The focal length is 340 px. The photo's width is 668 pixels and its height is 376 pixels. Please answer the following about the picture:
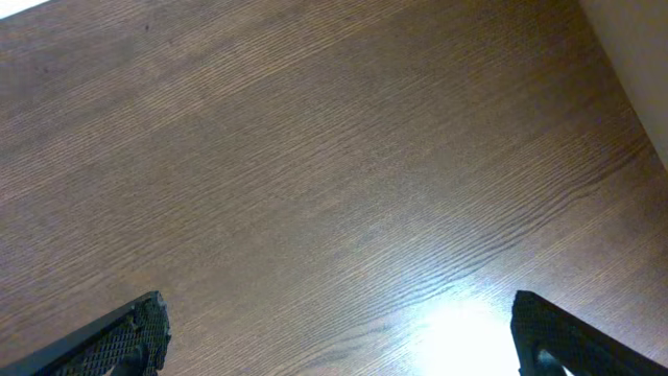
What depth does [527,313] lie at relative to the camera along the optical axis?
0.09 m

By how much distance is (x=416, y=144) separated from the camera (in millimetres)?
341

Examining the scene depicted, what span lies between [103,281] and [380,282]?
0.25 m

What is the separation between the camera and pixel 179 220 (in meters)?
0.31

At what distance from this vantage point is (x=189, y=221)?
1.009ft

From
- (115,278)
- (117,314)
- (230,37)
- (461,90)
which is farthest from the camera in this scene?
(461,90)

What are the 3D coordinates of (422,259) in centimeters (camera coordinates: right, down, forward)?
(9.0, 7.2, 33.6)

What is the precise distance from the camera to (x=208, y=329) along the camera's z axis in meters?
0.30

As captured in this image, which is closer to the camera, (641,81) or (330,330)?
(330,330)

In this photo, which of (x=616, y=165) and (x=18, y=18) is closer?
(x=18, y=18)

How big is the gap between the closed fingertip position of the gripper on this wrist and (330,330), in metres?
0.25

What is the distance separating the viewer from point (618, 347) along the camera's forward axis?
6.4 centimetres

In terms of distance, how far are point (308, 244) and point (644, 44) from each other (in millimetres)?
404

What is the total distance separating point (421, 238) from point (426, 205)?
0.03 m

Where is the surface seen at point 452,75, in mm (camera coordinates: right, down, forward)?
(126, -115, 351)

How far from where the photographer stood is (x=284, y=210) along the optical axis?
320 mm

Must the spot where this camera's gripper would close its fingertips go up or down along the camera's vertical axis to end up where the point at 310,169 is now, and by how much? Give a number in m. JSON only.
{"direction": "up", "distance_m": 0.051}

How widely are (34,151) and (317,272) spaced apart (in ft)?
0.89

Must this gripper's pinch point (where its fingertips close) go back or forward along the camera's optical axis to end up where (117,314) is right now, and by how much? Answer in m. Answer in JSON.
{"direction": "back", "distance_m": 0.018}

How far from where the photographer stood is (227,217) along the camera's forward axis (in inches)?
12.30

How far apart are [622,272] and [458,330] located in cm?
20.0

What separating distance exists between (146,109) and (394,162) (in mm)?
238

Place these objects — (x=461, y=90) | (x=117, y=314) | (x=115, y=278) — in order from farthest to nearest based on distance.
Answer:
(x=461, y=90) > (x=115, y=278) > (x=117, y=314)

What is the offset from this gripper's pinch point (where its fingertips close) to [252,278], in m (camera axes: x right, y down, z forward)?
(-0.073, 0.050, 0.218)

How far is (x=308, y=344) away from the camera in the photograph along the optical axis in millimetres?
316

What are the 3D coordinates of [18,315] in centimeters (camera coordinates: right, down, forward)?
(-26.5, 10.9, 28.4)
